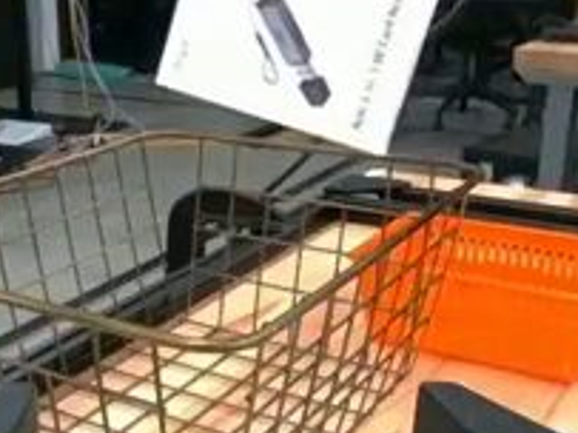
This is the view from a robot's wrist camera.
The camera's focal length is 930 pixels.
Operator: Is it the case that the point at (27, 52) lies farther from the camera than the point at (340, 106)? Return JSON.
Robot: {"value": true}
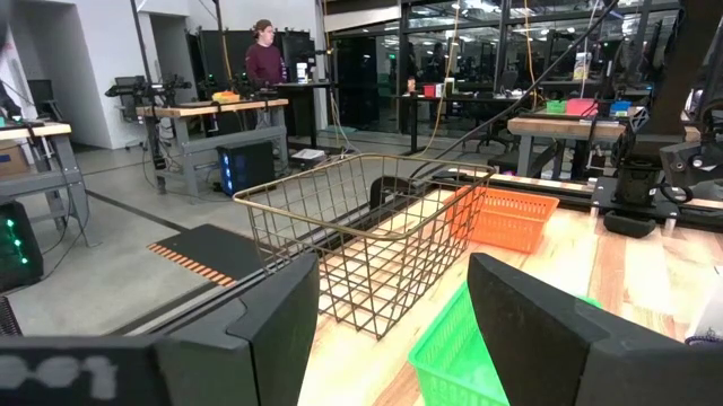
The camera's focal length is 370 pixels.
Operator: Is it the case that the point at (136, 237) lies farther from the camera than the point at (582, 245)? Return JSON.
Robot: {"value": true}
